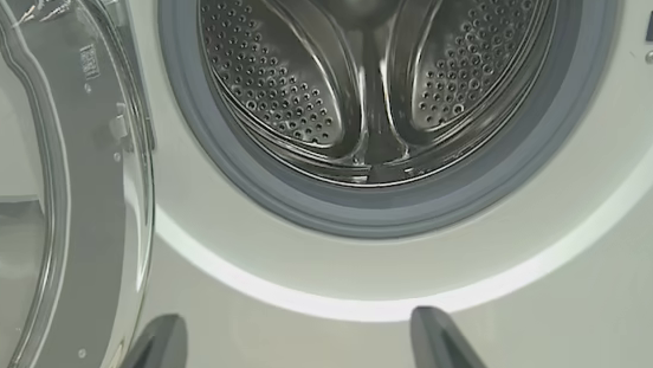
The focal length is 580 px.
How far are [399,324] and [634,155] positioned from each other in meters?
0.232

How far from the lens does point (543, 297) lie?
0.504 m

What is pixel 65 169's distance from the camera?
31.0 cm

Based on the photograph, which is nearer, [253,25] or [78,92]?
[78,92]

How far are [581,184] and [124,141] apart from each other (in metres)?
0.360

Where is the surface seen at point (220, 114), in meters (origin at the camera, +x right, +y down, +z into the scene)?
(-0.084, -0.054, 0.465)

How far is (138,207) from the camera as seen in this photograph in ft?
0.998

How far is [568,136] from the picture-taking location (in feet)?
1.541

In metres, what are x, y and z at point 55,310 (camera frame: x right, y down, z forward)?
(-0.155, 0.072, 0.315)

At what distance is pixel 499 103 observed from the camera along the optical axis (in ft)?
1.583

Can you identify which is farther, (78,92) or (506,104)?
(506,104)

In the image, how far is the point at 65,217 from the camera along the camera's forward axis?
31.7 cm

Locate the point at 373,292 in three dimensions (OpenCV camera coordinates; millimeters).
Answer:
(42, 99, 521)

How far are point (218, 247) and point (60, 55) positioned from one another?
10.09 inches

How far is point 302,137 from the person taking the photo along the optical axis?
497mm

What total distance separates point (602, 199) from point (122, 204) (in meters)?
0.377

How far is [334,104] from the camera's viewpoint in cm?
49.1

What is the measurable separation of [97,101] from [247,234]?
23.1cm

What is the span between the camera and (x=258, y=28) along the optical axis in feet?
1.510

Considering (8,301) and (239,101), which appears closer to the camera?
(8,301)

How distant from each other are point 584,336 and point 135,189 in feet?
1.382
